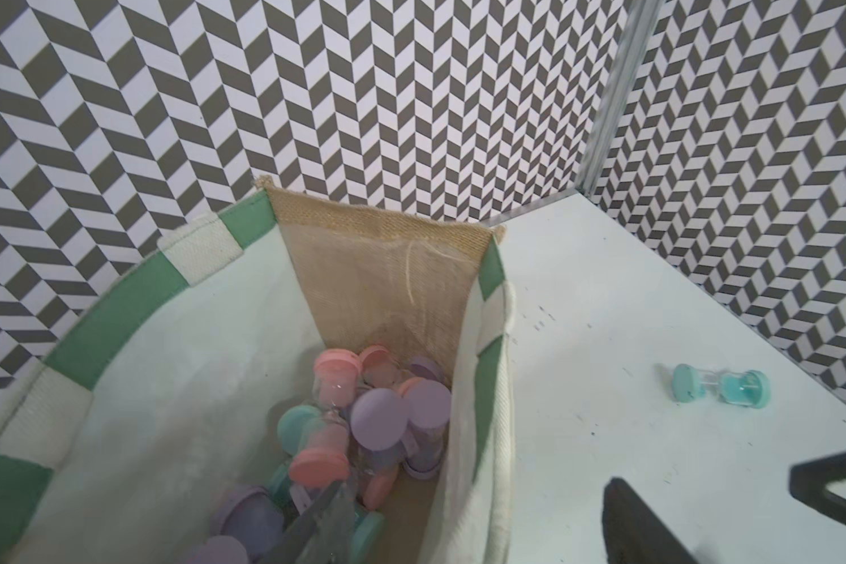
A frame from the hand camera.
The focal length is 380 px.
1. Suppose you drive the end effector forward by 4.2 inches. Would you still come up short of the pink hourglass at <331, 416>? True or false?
True
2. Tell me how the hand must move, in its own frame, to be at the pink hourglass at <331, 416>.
Left 4.0 inches, down 6.6 inches and forward 6.9 inches
